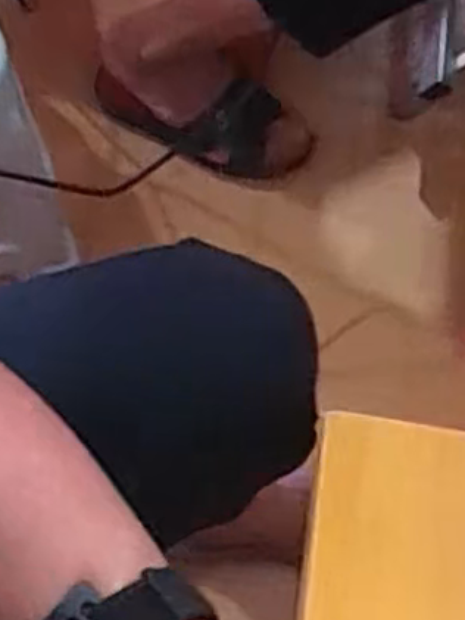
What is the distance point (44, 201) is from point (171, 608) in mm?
612

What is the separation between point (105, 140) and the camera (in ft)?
3.592

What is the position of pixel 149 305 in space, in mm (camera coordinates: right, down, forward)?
(-44, -2, 528)

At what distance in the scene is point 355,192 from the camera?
108.6cm

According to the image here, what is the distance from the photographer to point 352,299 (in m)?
1.039

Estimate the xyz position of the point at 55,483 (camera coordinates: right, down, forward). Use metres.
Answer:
(-0.060, 0.059, 0.338)

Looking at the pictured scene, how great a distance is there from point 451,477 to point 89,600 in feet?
0.524

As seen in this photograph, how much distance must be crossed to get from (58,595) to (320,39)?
69.9 centimetres

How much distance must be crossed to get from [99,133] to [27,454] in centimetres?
79.0

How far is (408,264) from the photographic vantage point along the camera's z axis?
3.551ft

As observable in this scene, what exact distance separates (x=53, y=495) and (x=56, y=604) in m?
0.036

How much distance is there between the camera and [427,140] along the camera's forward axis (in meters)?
1.091

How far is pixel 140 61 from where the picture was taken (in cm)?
99.7

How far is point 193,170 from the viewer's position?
1061 mm

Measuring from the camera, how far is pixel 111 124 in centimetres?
108.2

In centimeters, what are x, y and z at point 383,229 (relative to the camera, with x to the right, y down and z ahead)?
(15.5, -8.2, 108.5)

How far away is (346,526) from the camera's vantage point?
409 millimetres
